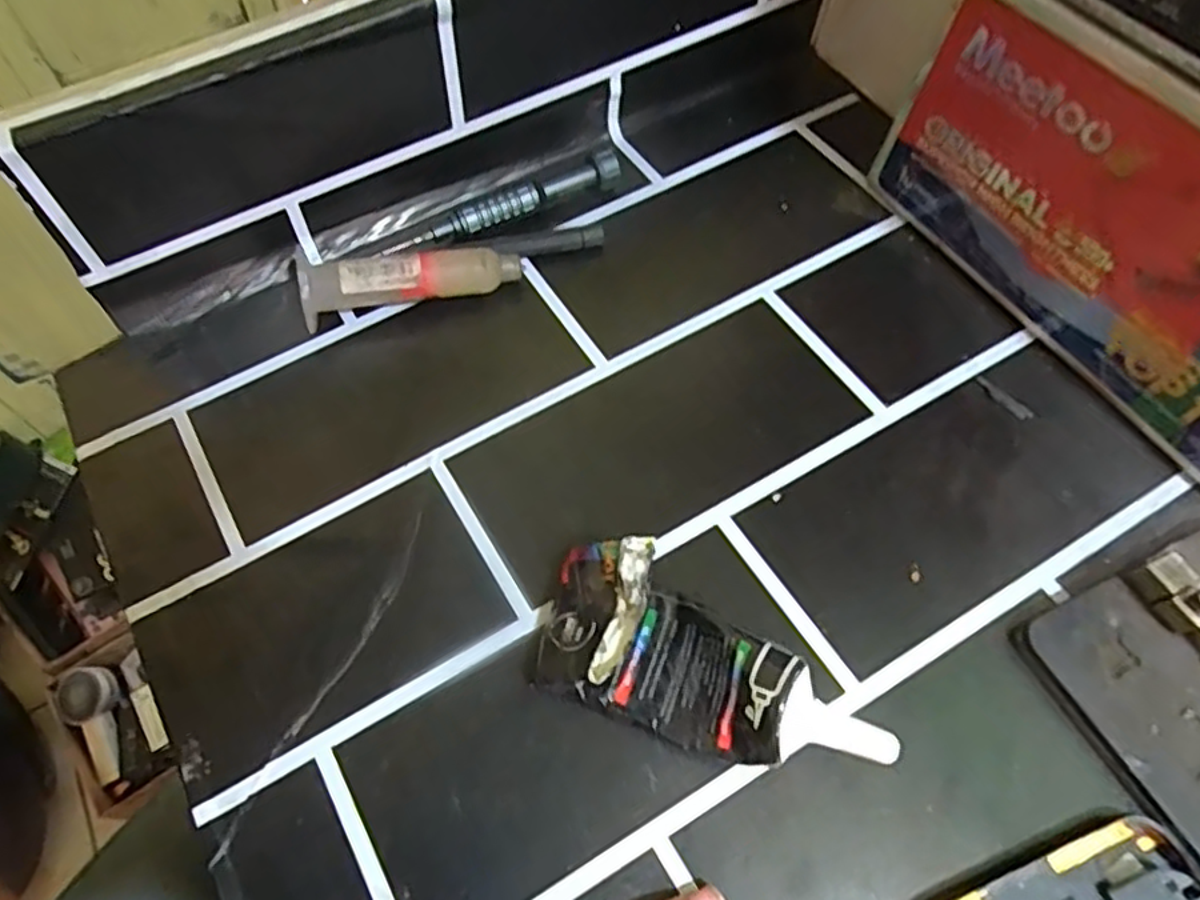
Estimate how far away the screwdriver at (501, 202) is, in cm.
32.1
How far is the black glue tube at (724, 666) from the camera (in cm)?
22.5
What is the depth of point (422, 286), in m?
0.294
